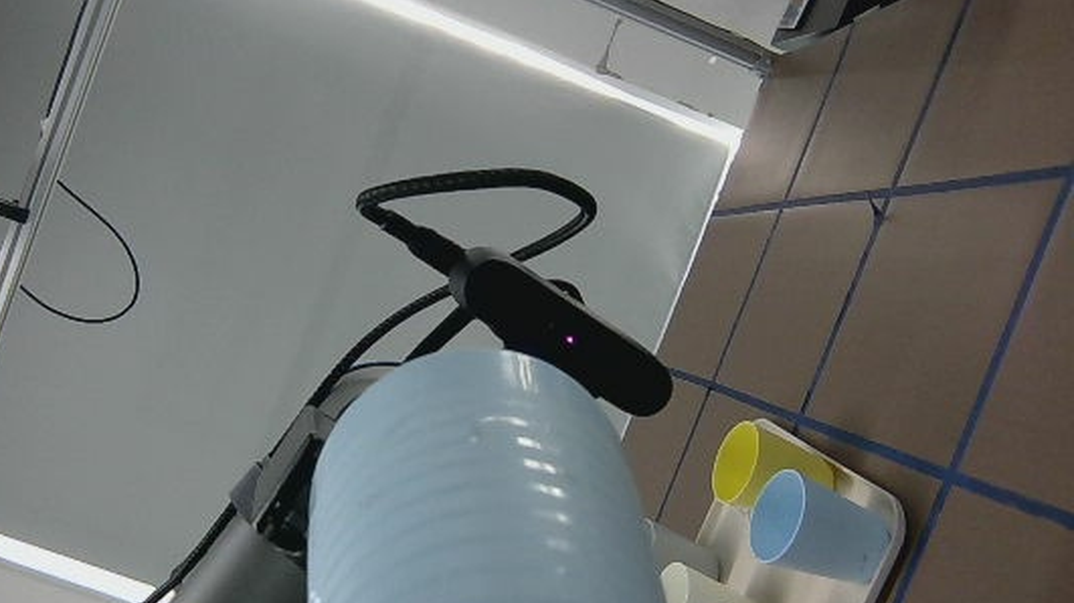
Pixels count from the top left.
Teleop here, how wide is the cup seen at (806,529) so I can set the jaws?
0.066 meters

